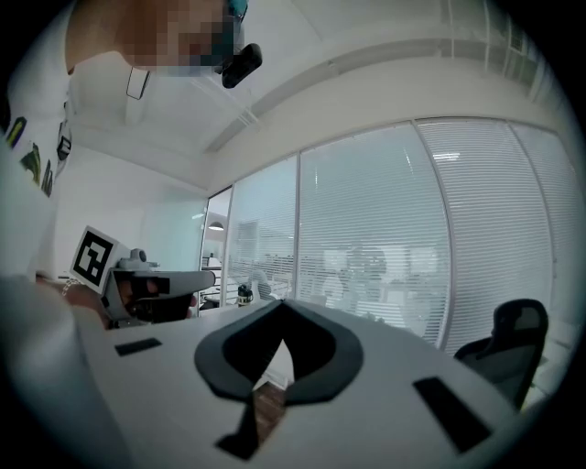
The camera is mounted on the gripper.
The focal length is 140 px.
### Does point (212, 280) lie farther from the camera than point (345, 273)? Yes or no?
no

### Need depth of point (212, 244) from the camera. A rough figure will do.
Estimated at 2.37 metres.

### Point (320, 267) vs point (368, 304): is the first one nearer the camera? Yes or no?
no

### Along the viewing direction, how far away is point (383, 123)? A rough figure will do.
Estimated at 0.89 metres.

